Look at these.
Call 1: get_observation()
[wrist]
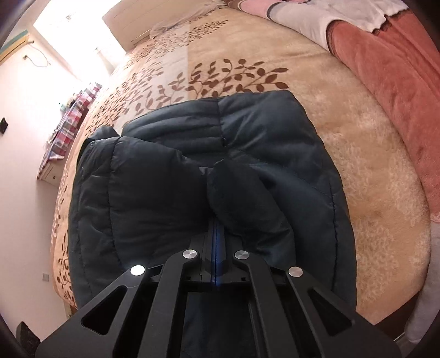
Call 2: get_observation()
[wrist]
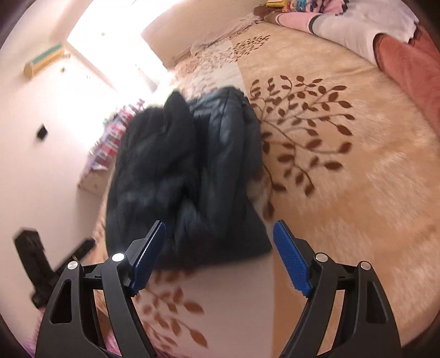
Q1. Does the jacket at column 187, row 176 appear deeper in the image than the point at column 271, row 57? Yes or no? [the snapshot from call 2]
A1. No

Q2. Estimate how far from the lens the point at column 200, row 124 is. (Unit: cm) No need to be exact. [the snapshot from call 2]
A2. Looks like 26 centimetres.

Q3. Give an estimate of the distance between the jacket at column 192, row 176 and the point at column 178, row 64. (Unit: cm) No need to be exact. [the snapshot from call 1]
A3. My estimate is 48 centimetres.

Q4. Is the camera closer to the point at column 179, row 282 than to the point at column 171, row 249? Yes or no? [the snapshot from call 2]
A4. No

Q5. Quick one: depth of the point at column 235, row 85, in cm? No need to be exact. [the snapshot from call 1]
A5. I'd say 29 centimetres.

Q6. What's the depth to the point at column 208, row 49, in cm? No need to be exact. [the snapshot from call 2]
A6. About 106 centimetres from the camera.

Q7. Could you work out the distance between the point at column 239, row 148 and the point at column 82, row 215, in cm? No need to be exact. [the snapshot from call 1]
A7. I'd say 17 centimetres.

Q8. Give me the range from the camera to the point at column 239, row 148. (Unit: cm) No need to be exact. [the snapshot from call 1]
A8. I'd estimate 17 centimetres.

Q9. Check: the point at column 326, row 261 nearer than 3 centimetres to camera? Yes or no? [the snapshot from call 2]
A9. No

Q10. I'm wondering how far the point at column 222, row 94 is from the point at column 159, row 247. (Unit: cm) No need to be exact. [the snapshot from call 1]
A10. Somewhere around 28 centimetres.

